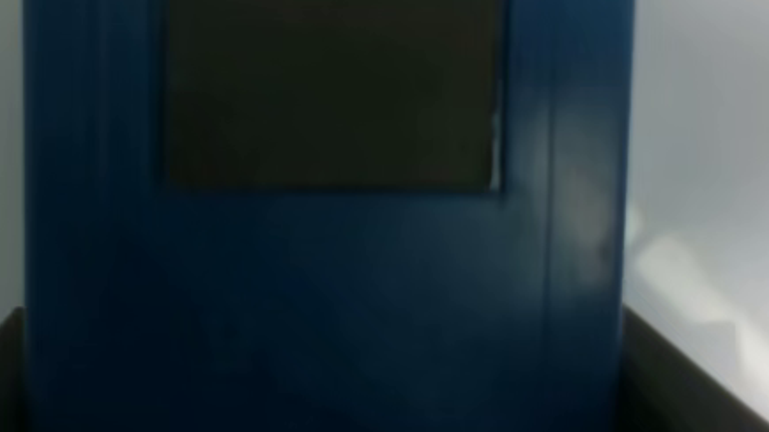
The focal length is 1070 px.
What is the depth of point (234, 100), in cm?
9.6
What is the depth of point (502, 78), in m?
0.097
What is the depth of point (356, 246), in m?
0.097
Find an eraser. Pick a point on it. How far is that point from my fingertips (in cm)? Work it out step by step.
Where the fingertips would meet: pixel (308, 406), depth ≈ 12.0 cm
Eraser: pixel (326, 206), depth ≈ 9.7 cm
Ahead = object depth - fingertip depth = 9.7 - 12.0 = -2.3 cm
Right of the fingertips ≈ 0.1 cm
Down from the fingertips ≈ -2.4 cm
Distance = √(ahead² + right² + down²) = √((-2.3)² + 0.1² + (-2.4)²) = 3.3 cm
